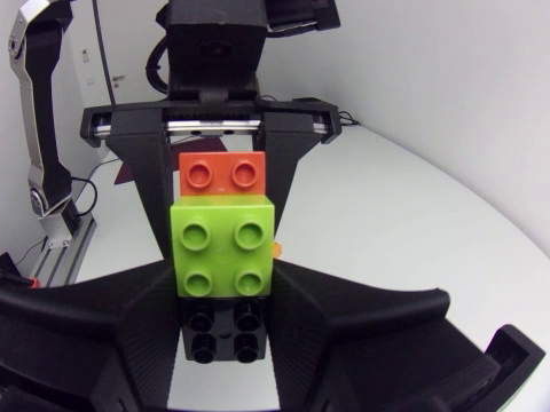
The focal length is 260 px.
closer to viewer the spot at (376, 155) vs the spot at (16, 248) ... spot at (376, 155)
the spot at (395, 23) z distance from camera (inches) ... 23.0
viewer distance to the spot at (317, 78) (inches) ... 46.1
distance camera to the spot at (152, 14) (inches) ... 71.7
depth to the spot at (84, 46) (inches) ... 68.6
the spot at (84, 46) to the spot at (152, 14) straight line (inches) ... 31.7
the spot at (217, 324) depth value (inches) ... 3.4
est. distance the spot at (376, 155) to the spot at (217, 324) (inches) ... 28.7
